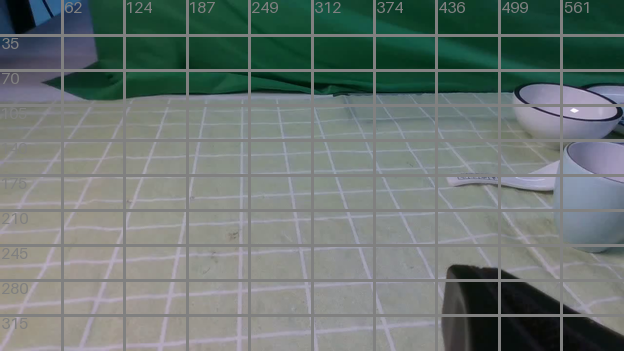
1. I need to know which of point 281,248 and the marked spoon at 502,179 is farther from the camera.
the marked spoon at 502,179
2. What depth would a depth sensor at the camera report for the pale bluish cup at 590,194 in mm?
roughly 332 mm
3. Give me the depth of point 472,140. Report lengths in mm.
roughly 525 mm
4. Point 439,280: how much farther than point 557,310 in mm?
roughly 234 mm
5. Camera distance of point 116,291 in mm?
roughly 306 mm
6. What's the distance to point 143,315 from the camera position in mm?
roughly 290 mm
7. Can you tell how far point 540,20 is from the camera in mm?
roughly 630 mm
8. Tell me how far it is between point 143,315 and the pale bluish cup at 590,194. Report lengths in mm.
roughly 331 mm
